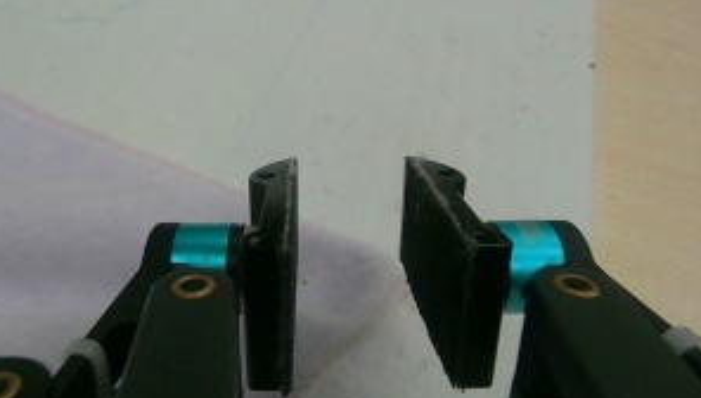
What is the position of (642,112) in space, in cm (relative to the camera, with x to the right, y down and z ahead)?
(13.0, -3.9, 24.2)

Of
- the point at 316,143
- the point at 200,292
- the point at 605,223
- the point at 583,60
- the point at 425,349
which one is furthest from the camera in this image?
the point at 583,60

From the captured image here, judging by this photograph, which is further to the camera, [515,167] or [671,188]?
[671,188]

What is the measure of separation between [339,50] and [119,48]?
88mm

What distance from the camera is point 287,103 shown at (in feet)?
0.624

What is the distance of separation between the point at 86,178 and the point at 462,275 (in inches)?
5.09

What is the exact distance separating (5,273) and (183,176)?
58mm

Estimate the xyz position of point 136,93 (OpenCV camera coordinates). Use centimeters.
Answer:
(-7.9, -3.9, 18.1)

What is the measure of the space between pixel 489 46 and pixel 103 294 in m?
0.184

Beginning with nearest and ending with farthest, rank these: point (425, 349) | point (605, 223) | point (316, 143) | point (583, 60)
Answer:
point (425, 349), point (316, 143), point (605, 223), point (583, 60)

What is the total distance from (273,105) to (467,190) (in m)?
0.076

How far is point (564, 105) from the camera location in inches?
8.49

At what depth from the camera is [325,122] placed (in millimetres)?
188

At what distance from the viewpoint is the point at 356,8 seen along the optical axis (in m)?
0.230

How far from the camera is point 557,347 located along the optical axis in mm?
64

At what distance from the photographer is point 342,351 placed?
142 millimetres

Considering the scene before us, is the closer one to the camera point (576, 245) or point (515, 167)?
point (576, 245)

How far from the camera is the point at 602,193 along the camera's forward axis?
21.1 cm

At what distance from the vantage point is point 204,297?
0.065 m

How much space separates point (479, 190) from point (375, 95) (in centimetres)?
5.4

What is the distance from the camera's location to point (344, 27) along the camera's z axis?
222mm

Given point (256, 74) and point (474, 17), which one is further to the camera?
point (474, 17)

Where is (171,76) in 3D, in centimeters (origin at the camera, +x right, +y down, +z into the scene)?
(-6.8, -4.6, 18.8)
